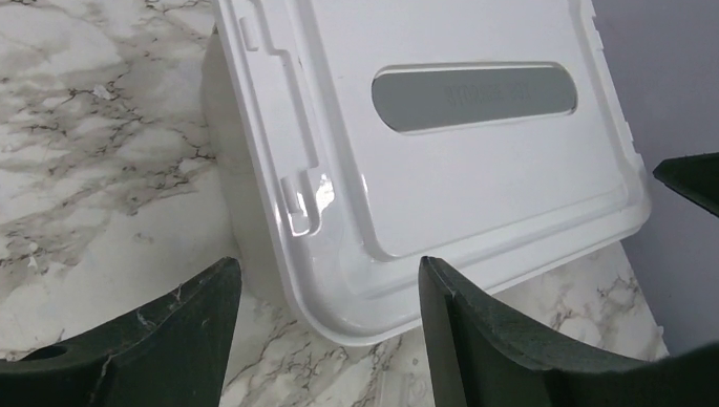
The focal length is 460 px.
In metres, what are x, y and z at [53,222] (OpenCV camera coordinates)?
(-0.187, 0.012, 0.272)

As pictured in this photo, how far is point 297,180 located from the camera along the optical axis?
0.627 ft

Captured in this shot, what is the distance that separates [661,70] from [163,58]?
0.537 meters

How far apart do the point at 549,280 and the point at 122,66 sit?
460 millimetres

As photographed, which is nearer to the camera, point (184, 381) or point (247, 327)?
point (184, 381)

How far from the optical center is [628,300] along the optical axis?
1.893 feet

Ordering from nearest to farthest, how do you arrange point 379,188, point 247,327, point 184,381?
1. point 184,381
2. point 379,188
3. point 247,327

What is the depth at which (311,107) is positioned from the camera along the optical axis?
0.200 meters

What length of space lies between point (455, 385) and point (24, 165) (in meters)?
0.288

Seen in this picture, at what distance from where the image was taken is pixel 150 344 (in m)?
0.078

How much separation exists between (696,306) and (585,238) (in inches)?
17.44

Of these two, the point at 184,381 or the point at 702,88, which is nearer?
the point at 184,381

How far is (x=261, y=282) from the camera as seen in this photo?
308 millimetres

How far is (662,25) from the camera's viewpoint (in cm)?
51.5

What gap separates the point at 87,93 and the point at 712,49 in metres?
0.598

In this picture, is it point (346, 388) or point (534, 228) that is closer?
point (534, 228)

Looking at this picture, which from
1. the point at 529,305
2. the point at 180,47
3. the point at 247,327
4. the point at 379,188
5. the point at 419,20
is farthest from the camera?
the point at 529,305

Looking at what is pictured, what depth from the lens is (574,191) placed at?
0.970ft

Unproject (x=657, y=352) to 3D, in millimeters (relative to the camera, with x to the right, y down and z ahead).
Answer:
(387, 194, 587)

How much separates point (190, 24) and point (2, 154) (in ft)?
0.522

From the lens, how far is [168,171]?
31.4cm

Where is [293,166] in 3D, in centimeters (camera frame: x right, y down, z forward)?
(-2.8, -1.6, 19.1)

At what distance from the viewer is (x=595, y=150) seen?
31.8cm
